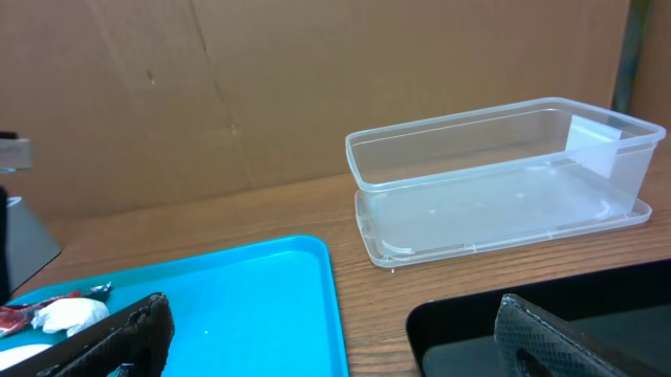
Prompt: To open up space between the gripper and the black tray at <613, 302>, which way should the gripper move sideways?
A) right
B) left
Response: B) left

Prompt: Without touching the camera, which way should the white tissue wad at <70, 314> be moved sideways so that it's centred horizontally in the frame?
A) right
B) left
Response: A) right

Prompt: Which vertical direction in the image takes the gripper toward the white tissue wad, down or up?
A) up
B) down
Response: B) down

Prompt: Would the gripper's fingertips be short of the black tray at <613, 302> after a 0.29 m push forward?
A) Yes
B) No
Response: B) No

